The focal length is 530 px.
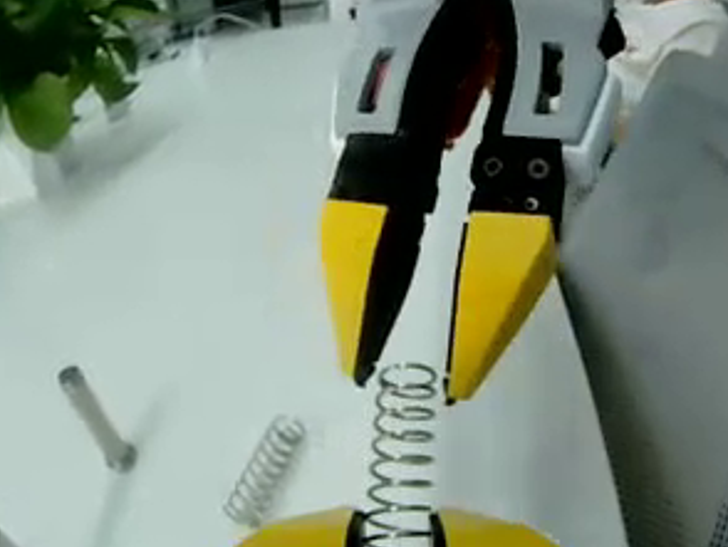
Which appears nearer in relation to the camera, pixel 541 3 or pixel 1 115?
pixel 541 3

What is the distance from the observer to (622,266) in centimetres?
26.4

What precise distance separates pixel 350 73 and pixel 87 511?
222mm

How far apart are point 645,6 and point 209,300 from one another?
0.873m

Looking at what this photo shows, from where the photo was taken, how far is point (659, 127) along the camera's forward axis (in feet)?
0.830

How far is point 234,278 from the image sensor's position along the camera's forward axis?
0.356 m

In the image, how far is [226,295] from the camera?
34.0 cm

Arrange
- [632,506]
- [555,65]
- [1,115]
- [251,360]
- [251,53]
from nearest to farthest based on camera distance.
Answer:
[555,65] < [632,506] < [251,360] < [1,115] < [251,53]

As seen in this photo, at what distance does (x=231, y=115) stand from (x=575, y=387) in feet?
2.056

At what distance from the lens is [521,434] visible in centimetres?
22.2

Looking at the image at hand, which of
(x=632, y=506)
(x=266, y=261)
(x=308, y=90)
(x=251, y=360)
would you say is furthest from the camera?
(x=308, y=90)

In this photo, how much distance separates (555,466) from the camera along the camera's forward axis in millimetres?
204

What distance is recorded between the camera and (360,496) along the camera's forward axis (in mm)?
206

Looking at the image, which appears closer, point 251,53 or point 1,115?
point 1,115

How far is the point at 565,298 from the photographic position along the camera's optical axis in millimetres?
309

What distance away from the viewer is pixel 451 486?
20.4cm

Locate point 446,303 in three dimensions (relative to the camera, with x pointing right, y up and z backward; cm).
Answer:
(4.9, -1.7, -30.8)

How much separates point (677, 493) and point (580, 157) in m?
0.158

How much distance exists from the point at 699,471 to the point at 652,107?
20.0 cm

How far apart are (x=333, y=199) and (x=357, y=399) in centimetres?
12.9

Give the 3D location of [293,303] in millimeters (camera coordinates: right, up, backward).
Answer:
(-44, -18, -325)

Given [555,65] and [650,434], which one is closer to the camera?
[555,65]

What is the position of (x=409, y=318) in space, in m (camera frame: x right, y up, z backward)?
(0.026, -0.025, -0.299)
